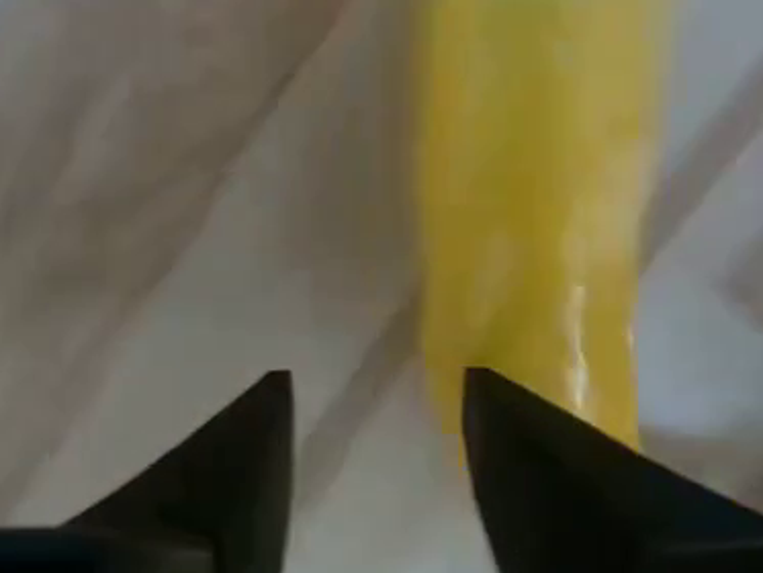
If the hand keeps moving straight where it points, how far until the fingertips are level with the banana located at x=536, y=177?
about 0.022 meters
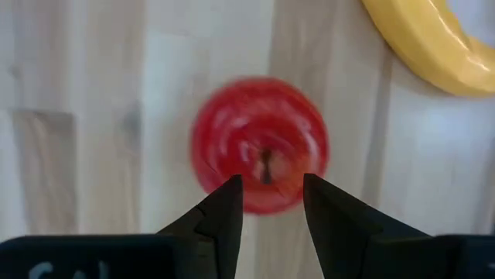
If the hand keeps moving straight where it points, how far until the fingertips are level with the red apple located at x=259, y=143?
about 0.023 meters
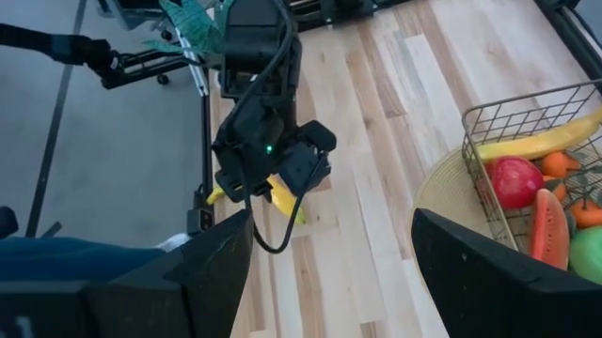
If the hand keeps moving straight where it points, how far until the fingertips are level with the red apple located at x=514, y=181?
about 0.305 meters
